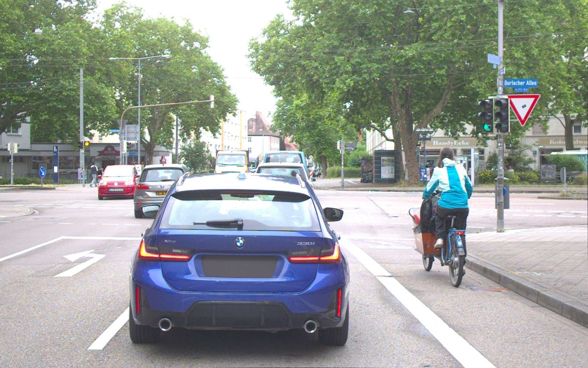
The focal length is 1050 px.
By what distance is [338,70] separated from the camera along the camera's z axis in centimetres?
6557

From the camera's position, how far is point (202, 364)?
809 centimetres

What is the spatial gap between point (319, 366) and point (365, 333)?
5.59ft

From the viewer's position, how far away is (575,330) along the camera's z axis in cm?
1023

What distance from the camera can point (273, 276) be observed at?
7796 millimetres

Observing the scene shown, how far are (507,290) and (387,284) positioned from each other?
1557 millimetres

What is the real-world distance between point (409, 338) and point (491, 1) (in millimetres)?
56995

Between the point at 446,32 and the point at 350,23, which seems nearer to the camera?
the point at 350,23

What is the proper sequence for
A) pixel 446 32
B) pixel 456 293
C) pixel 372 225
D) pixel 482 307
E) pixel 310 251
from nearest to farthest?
pixel 310 251 → pixel 482 307 → pixel 456 293 → pixel 372 225 → pixel 446 32

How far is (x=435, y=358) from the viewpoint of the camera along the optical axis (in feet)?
28.1

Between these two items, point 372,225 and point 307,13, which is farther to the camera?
point 307,13

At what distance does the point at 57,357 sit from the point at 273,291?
188 centimetres

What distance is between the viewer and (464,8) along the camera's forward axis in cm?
6453

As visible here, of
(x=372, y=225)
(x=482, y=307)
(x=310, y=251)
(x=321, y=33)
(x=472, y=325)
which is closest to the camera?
(x=310, y=251)

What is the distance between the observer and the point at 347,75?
215 feet

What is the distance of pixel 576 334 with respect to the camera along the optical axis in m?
9.95

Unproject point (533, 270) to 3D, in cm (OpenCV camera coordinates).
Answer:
(339, 126, 1475)

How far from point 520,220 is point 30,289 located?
62.8 ft

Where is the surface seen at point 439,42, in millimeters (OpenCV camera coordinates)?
(9595, -8899, 68350)

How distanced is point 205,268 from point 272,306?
58cm

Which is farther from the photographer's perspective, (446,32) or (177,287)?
(446,32)

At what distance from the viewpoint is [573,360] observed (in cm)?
853

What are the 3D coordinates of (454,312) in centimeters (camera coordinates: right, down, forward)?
(174, 141, 1125)
